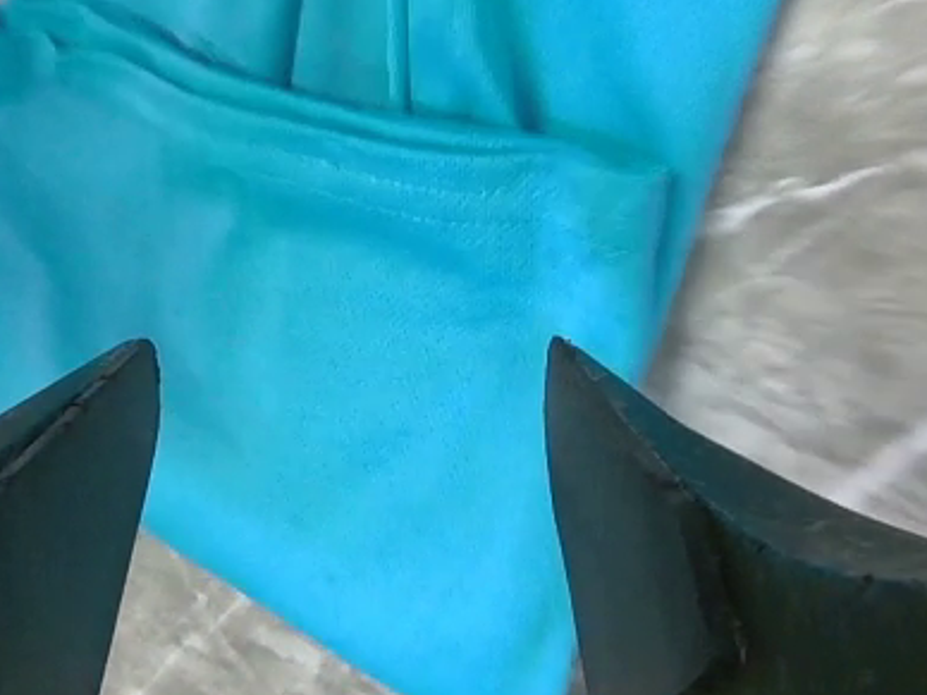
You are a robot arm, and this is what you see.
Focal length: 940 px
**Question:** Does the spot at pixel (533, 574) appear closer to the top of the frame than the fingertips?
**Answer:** no

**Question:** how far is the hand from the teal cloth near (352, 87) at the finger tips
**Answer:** 0.11 m

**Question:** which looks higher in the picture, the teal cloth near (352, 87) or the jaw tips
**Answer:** the teal cloth near (352, 87)

